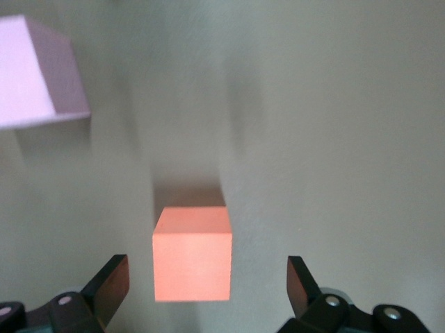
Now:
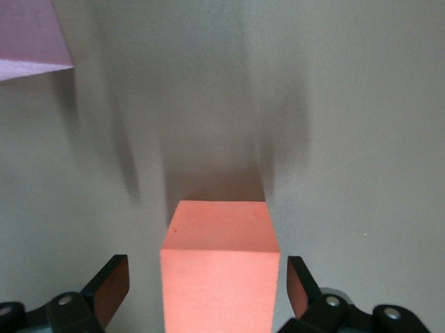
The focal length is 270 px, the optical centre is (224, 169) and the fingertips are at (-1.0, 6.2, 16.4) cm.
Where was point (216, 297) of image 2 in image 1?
[190, 268]
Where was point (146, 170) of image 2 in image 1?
[139, 186]
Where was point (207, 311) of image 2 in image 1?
[184, 280]
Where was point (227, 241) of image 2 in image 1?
[197, 229]
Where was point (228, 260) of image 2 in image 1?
[198, 241]
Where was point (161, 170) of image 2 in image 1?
[150, 186]
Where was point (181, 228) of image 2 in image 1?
[165, 223]
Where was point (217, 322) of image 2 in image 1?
[191, 288]
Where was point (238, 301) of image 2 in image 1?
[205, 271]
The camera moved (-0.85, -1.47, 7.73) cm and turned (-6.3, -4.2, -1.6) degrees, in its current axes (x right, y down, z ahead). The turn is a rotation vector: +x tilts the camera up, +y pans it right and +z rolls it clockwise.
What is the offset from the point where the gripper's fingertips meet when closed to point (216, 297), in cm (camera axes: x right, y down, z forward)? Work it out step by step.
Match in image 1: (190, 268)
Lens distortion: small
With the camera's turn undone = (190, 268) rotated by (6.3, 4.2, 1.6) degrees = (209, 234)
Shift in y = 234 - 297 = -63 px
Pixels from centre = 234 - 169 = 65 px
Depth = (focal length × move down - pixels from centre × move ahead) / shift = (270 × (-1.47) - 65 × 7.73) / (-63) = (-396.9 - 502.45) / (-63) = -899.35 / (-63) = 14.3 cm
Right of the camera = (x - centre x) × depth / focal length = (216 - 224) × 14.3 / 270 = -0.4 cm
Down from the camera = (y - centre y) × depth / focal length = (297 - 169) × 14.3 / 270 = 6.8 cm
Offset = (right, down, depth) - fingertips = (-0.4, 6.8, 14.3) - (-1.0, 6.2, 16.4) = (0.6, 0.6, -2.1) cm
Is that point where the fingertips would close? yes
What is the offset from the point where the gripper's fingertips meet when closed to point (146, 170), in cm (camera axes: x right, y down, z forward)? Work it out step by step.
Match in image 1: (139, 186)
Lens distortion: small
With the camera's turn undone = (139, 186) rotated by (6.3, 4.2, 1.6) degrees = (160, 154)
Shift in y = 154 - 170 = -16 px
Pixels from centre = 154 - 169 = -15 px
Depth = (focal length × move down - pixels from centre × move ahead) / shift = (270 × (-1.47) - (-15) × 7.73) / (-16) = (-396.9 - (-115.95)) / (-16) = -280.95 / (-16) = 17.6 cm
Right of the camera = (x - centre x) × depth / focal length = (146 - 224) × 17.6 / 270 = -5.1 cm
Down from the camera = (y - centre y) × depth / focal length = (170 - 169) × 17.6 / 270 = 0.1 cm
Offset = (right, down, depth) - fingertips = (-5.1, 0.1, 17.6) - (-1.0, 6.2, 16.4) = (-4.1, -6.1, 1.2) cm
Is that point where the fingertips would close? no
